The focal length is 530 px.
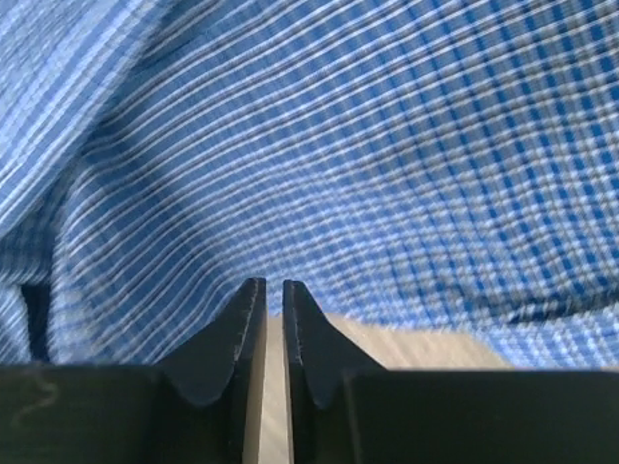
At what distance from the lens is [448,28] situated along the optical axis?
0.535 ft

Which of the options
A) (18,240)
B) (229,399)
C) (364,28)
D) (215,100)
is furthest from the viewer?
(18,240)

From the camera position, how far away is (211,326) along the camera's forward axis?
0.103 meters

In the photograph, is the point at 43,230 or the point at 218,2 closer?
the point at 218,2

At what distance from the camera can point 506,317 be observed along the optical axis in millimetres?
211

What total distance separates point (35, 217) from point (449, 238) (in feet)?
0.596

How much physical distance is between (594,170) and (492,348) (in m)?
0.086

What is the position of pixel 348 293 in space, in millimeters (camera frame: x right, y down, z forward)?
(17, 27, 229)

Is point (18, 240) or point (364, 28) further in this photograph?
point (18, 240)

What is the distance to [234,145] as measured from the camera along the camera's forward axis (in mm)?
206

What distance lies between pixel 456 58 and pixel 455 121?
21mm

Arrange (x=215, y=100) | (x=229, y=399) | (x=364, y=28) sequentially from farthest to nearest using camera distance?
(x=215, y=100) > (x=364, y=28) > (x=229, y=399)

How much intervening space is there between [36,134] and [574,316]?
218 mm

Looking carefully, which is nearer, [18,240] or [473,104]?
[473,104]

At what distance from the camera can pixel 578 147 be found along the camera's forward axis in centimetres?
17.1

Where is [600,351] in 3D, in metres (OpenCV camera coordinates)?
(0.110, 0.045, 0.203)

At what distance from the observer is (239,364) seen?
89 mm

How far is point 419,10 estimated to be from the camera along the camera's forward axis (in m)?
0.162

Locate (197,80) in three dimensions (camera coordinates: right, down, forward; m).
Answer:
(-0.043, -0.057, 0.196)

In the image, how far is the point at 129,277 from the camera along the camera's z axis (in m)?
0.228

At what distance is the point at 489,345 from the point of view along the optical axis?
0.222 meters
